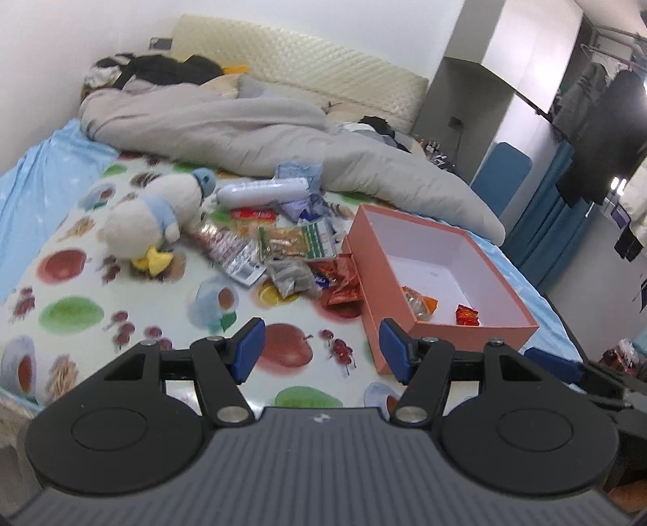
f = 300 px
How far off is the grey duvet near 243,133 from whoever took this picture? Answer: I'd say 82.2 cm.
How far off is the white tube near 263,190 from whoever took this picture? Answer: I'd say 67.5 cm.
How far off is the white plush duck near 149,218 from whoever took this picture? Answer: I'd say 41.3 cm.
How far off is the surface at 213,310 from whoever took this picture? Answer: I'd say 43.6 cm.
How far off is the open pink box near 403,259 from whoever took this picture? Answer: I'd say 73.9 cm.
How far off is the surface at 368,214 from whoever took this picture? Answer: I'd say 66.0 cm.
